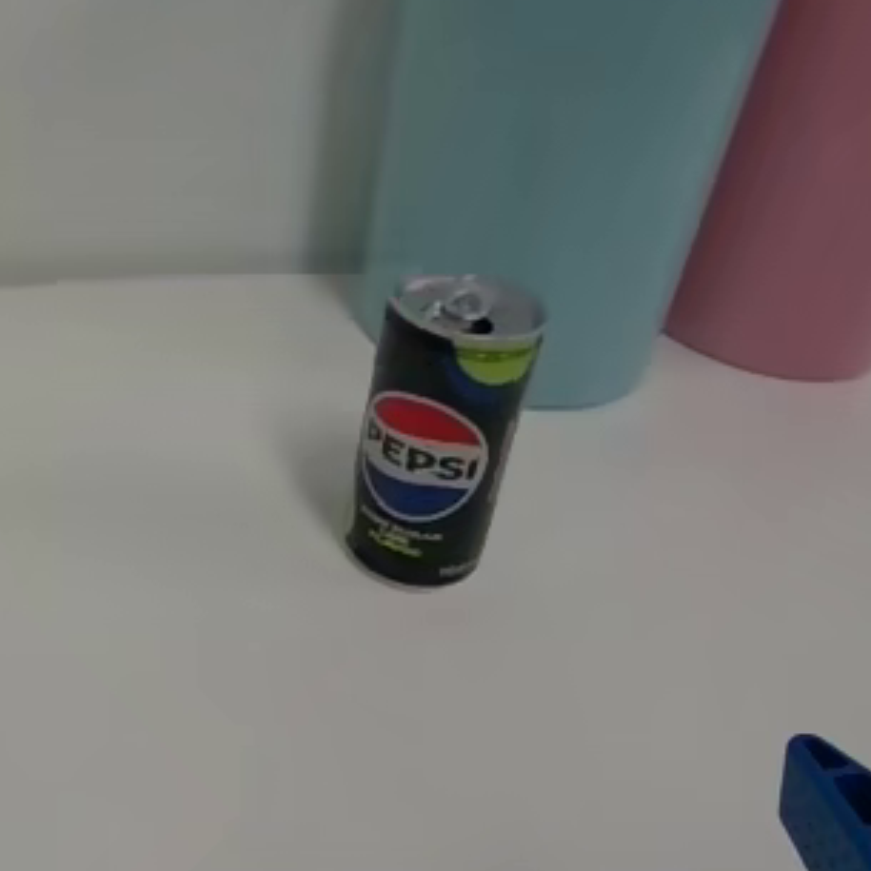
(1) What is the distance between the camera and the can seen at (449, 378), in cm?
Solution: 34.8 cm
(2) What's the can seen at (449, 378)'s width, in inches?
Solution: 1.9 in
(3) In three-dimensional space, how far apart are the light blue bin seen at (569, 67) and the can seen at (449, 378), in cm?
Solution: 15.8 cm
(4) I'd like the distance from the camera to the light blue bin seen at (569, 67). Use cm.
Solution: 42.9 cm
